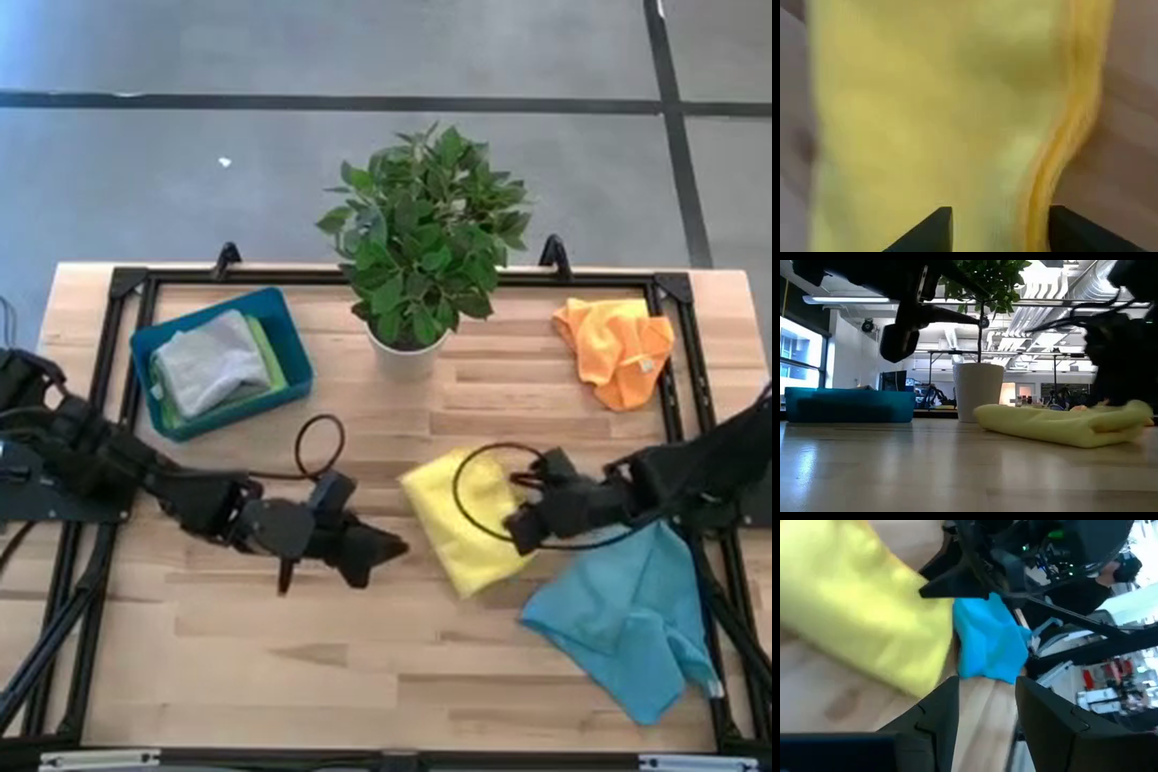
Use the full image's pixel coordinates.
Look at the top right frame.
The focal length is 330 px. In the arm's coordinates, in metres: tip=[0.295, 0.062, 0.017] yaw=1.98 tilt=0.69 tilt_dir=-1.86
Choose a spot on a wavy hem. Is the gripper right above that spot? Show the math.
Wavy hem: at (1048, 173)
Spot straight below the gripper: (1021, 216)
Gap right in the picture ≈ 0.009 m
Gap up in the picture ≈ 0.016 m
Picture right, in the arm's axes = (cos(yaw), sin(yaw)) = (cos(1.98), sin(1.98)) = (-0.398, 0.917)
Picture up, in the arm's axes = (-sin(yaw), cos(yaw)) = (-0.917, -0.398)
Move = gap right · picture right + gap up · picture up = 0.009 · (-0.398, 0.917) + 0.016 · (-0.917, -0.398) = (-0.018, 0.002) m
Goal = tip + move = (0.295, 0.062) + (-0.018, 0.002) = (0.277, 0.064) m
Length of the move = √((-0.018)² + 0.002²) = 0.018 m
Lined up (within 0.02 m)? 0.018 < 0.02, so yes
